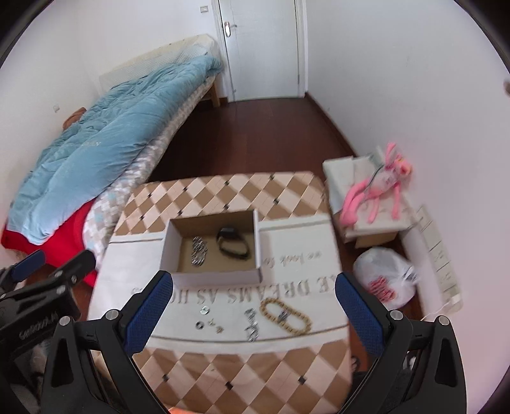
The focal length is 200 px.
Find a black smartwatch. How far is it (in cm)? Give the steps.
Position in the image: (227, 233)
Endpoints: (219, 230), (246, 259)
Apparent size = √((246 − 219)² + (259 − 230)²) = 40 px
Physical size ≈ 8.0 cm
Distance = focal length × physical size / apparent size = 200 × 8.0 / 40 = 40.0 cm
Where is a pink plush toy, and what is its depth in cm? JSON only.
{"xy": [397, 168], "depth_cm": 61.8}
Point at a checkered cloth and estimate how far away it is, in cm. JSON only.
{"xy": [279, 194], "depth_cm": 48.1}
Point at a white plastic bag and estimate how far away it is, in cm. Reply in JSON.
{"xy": [381, 270], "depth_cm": 60.8}
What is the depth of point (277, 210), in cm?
45.3
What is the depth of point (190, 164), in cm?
136.3
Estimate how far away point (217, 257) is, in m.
0.39
